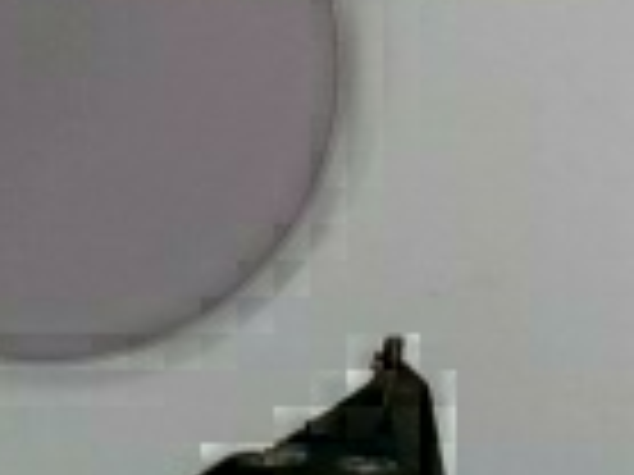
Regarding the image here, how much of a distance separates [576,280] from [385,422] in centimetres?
42.8

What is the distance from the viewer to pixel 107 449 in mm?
559

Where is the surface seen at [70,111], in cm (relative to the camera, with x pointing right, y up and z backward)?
(-9.6, 4.9, -54.8)

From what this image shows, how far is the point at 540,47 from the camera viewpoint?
1.818 feet

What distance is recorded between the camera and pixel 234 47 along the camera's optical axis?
0.547 metres

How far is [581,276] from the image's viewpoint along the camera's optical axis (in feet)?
1.834

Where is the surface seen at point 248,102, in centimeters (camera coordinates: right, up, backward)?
(-2.7, 5.2, -54.6)

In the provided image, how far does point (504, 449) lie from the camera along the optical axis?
56.2 centimetres

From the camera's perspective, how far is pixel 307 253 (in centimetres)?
55.7

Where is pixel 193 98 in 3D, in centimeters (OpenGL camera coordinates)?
(-4.8, 5.4, -54.8)

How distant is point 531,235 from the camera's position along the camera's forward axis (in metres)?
0.558

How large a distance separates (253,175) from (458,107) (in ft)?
0.281

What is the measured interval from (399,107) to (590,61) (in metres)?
0.079

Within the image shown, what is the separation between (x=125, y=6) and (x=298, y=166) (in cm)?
9.2

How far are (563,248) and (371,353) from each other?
87 millimetres

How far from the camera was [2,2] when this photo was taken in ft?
1.784

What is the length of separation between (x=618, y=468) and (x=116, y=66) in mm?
253

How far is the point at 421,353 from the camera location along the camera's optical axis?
55.8cm
